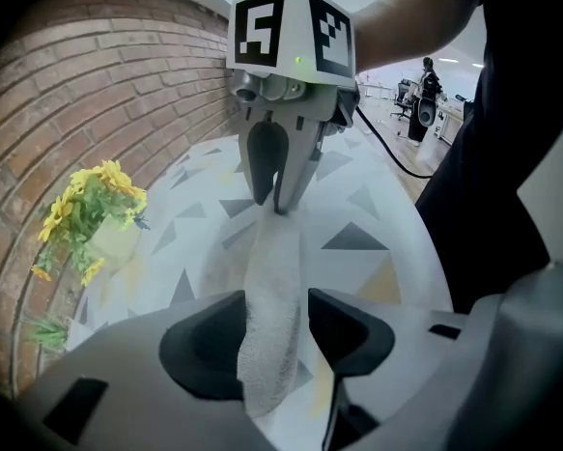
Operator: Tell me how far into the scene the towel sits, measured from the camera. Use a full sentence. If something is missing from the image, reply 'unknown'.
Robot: The towel sits 124 mm from the camera.
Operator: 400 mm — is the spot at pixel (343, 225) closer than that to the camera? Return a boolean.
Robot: true
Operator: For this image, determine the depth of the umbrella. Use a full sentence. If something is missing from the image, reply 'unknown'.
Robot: unknown
